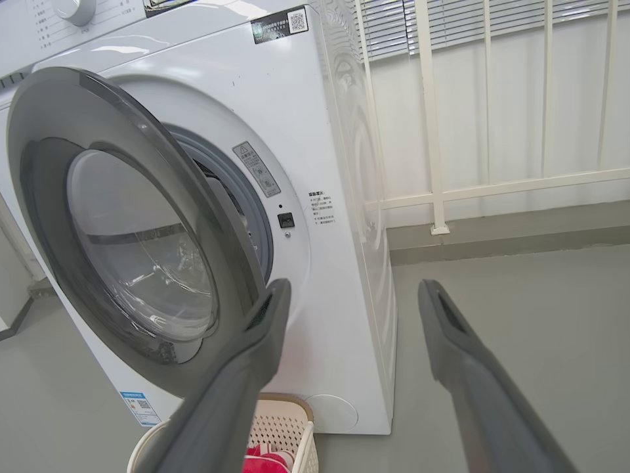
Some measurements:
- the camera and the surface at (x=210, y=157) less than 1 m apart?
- Yes
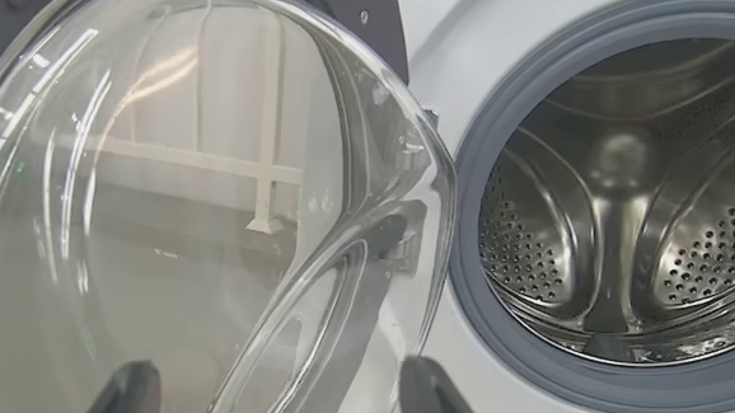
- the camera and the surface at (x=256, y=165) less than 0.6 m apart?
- Yes
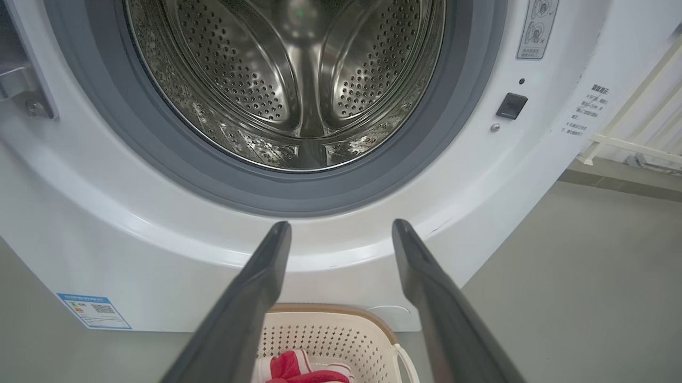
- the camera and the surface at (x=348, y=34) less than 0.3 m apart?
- No
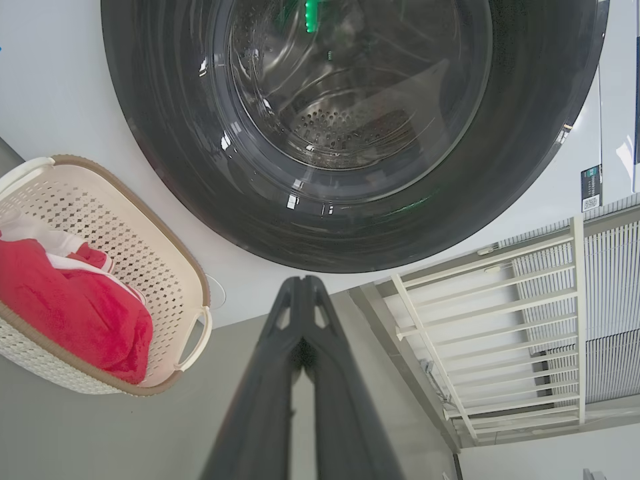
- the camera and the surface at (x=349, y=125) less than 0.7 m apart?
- Yes
